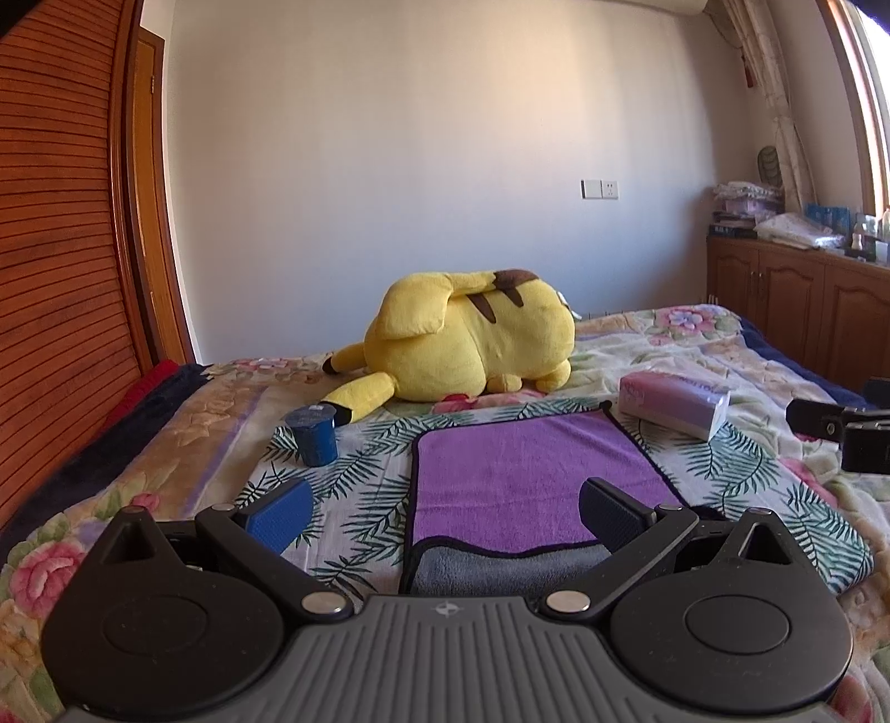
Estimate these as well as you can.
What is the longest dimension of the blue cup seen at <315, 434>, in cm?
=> 7.8
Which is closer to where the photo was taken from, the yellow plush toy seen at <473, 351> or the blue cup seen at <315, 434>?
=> blue cup
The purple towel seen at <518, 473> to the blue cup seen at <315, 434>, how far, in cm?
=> 24.0
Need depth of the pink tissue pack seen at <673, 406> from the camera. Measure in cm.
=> 47.9
